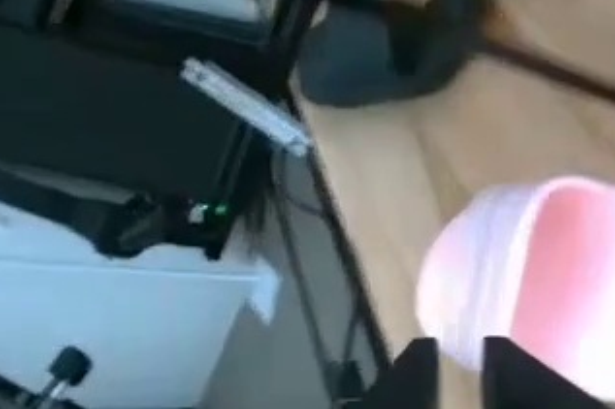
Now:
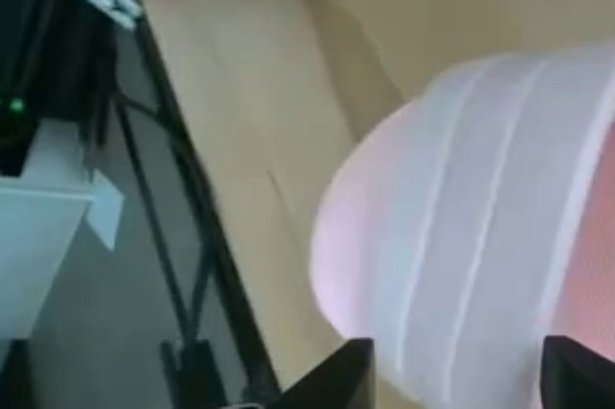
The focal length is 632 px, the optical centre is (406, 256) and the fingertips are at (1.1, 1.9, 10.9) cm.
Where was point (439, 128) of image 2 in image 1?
[475, 225]
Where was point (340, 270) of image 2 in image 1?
[432, 302]
